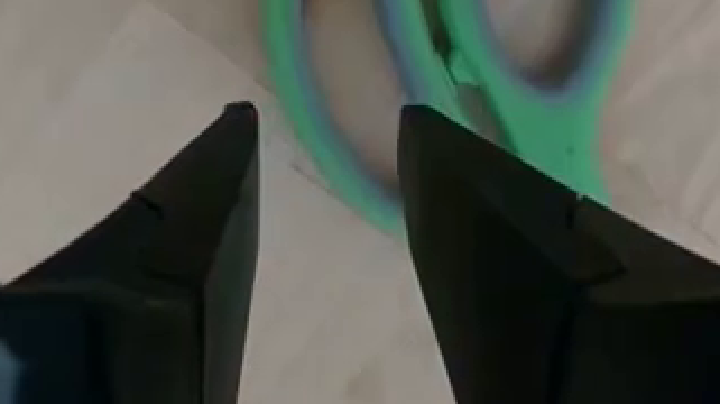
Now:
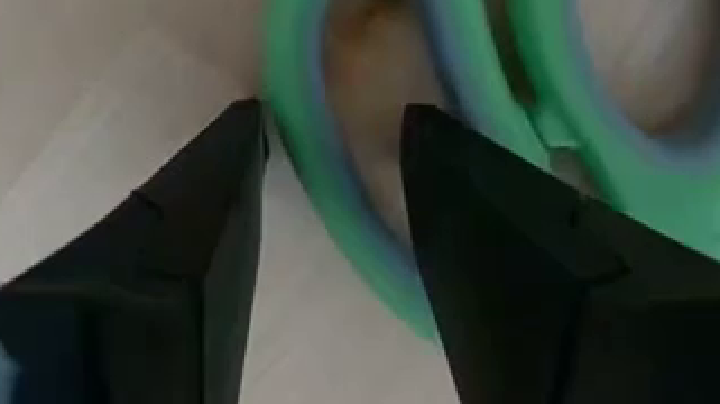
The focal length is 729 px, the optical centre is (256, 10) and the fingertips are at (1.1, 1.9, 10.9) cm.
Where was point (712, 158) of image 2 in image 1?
[568, 97]
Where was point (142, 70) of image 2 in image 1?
[150, 40]
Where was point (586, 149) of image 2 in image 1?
[483, 87]
